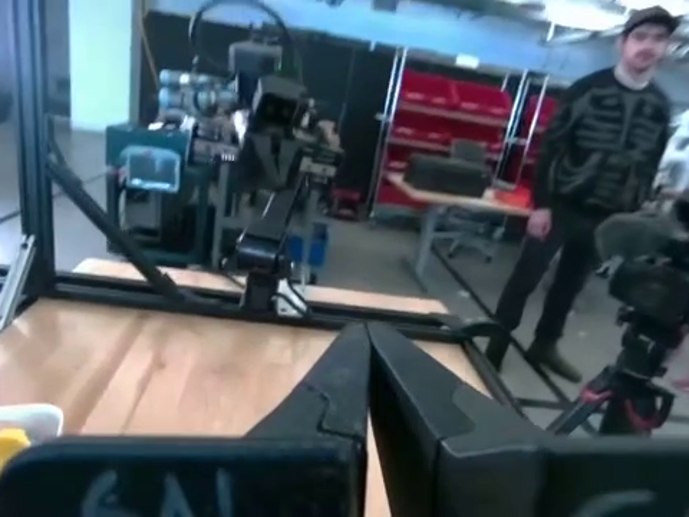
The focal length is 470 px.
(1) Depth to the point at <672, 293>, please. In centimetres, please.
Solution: 107.6 cm from the camera.
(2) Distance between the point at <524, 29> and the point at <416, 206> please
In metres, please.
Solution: Around 1.938 m.
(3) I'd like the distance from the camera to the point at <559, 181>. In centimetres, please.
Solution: That's 200.3 cm.
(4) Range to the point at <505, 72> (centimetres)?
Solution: About 362.9 cm.
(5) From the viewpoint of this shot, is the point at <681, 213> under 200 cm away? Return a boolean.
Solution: True
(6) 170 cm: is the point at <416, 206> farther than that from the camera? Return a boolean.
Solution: True
